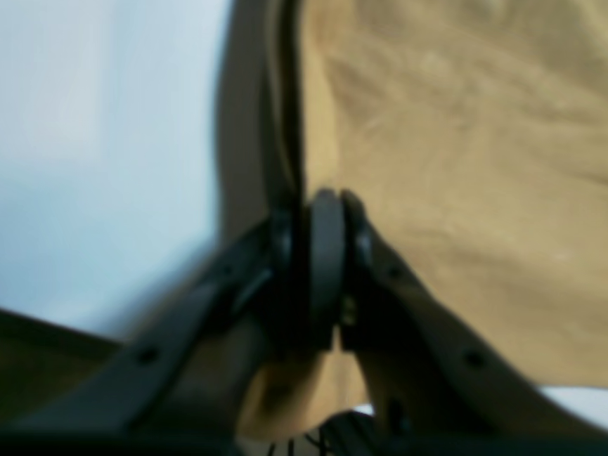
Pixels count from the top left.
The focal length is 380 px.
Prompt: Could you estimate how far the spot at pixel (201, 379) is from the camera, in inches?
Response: 2.5 inches

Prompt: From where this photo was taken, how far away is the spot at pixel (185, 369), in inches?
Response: 2.4 inches

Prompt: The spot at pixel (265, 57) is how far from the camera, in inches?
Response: 4.6 inches

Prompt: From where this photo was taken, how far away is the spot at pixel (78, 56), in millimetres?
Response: 101 millimetres

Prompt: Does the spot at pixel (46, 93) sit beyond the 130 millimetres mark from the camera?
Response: No

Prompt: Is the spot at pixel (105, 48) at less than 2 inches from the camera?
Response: No

